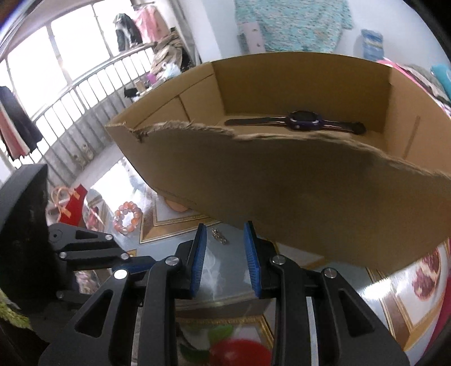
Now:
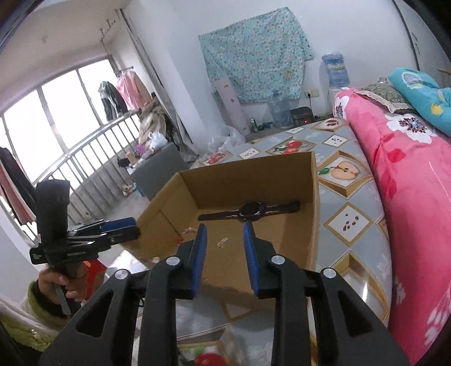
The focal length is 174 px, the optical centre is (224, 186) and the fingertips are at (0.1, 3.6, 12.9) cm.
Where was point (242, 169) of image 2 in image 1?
[296, 66]
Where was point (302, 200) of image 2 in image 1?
[367, 125]
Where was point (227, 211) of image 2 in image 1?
[269, 117]
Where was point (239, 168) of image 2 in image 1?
[292, 64]
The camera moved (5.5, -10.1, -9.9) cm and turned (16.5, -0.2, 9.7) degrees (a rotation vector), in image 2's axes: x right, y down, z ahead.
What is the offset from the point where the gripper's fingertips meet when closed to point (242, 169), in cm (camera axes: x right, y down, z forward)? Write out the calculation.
In image 1: (296, 66)
Lens distortion: too large to triangulate
Depth by eye: about 32.5 cm
Right of the camera = (x - centre x) * depth / focal length = (242 - 224) * 32.5 / 174 = 3.4 cm
Down from the camera = (y - centre y) * depth / focal length = (169 - 186) * 32.5 / 174 = -3.2 cm
From the fingertips = (right, down, depth) - fingertips = (3.4, -3.2, 32.5) - (0.1, 3.6, 12.9) = (3.3, -6.8, 19.6) cm
Is that point where the fingertips would close? no
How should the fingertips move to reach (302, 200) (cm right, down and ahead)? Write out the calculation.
In image 1: (367, 125)
Lens distortion: too large to triangulate
Depth by eye: about 31.0 cm
Right of the camera: about 15.1 cm
Down from the camera: about 2.7 cm
From the fingertips = (right, down, depth) - fingertips = (15.1, 2.7, 31.0) - (0.1, 3.6, 12.9) = (15.0, -0.9, 18.1) cm
Is that point where the fingertips would close? no
